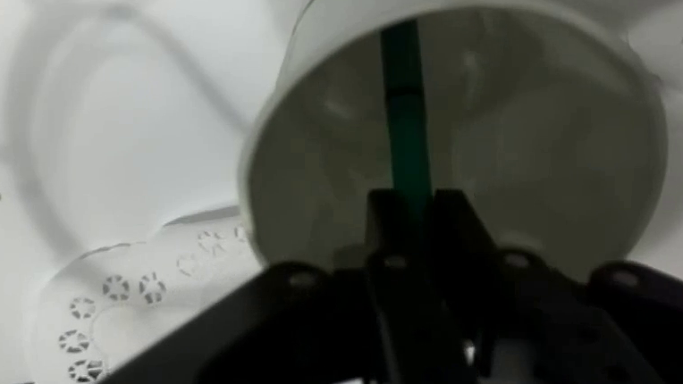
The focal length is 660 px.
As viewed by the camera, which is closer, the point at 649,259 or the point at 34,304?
the point at 34,304

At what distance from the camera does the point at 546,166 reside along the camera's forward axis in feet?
0.631

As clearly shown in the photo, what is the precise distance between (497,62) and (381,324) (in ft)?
0.462

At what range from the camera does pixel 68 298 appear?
265mm

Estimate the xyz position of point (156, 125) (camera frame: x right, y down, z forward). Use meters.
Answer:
(-0.067, -0.024, 0.234)

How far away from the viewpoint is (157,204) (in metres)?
0.253

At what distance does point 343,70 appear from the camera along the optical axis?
0.229 metres

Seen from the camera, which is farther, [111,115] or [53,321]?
[53,321]

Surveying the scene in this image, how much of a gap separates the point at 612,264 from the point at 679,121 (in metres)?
0.157

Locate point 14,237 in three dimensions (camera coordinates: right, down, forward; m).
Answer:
(-0.130, 0.018, 0.254)

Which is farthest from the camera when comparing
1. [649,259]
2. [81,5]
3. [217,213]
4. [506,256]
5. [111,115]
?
[649,259]

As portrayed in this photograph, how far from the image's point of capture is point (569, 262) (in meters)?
0.175

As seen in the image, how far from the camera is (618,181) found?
0.541ft

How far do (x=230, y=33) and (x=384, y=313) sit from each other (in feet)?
0.465

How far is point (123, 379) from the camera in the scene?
9.4 cm

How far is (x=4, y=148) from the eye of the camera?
0.766 ft

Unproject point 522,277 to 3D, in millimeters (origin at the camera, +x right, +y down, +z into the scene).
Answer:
(34, 16, 126)

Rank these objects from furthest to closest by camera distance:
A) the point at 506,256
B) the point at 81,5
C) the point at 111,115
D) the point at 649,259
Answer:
1. the point at 649,259
2. the point at 111,115
3. the point at 81,5
4. the point at 506,256

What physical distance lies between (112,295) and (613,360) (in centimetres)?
21.5

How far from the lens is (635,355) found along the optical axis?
0.320 feet

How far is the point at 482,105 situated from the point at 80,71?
5.45 inches

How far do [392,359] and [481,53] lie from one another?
0.495 feet

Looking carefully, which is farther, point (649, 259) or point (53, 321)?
point (649, 259)
